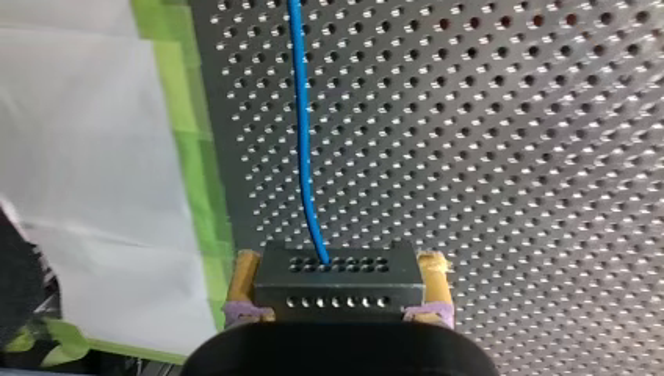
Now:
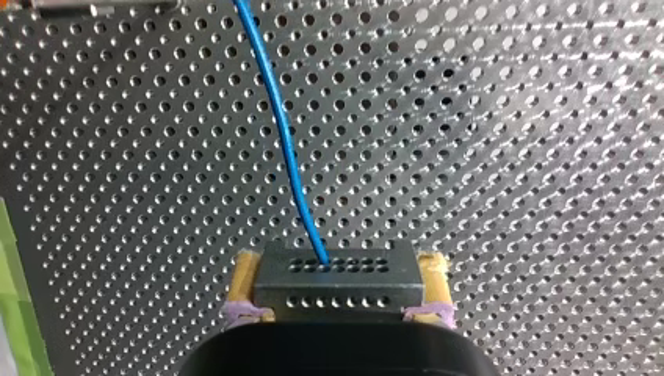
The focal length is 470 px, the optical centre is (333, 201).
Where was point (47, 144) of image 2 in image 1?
out of view
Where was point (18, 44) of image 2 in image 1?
out of view
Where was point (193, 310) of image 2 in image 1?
[397, 151]
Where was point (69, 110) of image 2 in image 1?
out of view
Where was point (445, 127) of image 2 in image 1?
out of view
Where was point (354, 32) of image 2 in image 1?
out of view
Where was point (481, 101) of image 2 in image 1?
out of view
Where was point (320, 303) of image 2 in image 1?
moved
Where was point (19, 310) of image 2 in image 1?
[197, 153]
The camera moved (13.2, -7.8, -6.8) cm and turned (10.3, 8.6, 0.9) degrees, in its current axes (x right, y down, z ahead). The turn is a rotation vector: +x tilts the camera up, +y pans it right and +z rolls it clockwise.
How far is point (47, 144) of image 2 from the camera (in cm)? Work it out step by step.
Same point in image 1: out of view, so can't triangulate
Depth by eye ≈ 40.7 cm
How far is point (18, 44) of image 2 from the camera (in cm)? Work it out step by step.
Same point in image 1: out of view, so can't triangulate
Depth by eye ≈ 37.3 cm
